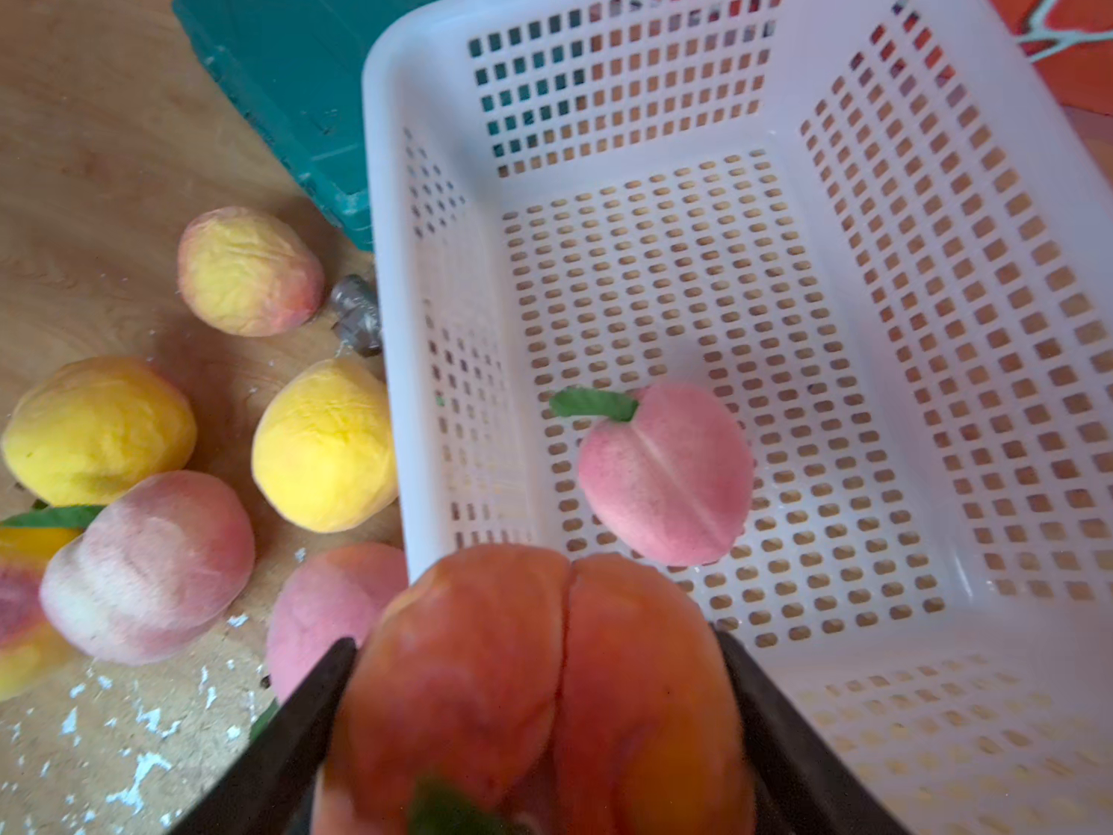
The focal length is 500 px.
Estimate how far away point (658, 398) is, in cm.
21.2
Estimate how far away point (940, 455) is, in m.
0.24
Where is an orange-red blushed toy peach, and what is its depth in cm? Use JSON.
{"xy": [529, 685], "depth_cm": 6.8}
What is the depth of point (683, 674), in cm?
7.1
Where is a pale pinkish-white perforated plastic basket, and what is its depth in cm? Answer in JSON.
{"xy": [1112, 481], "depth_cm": 18.3}
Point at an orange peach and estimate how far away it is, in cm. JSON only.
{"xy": [491, 715], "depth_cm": 6.6}
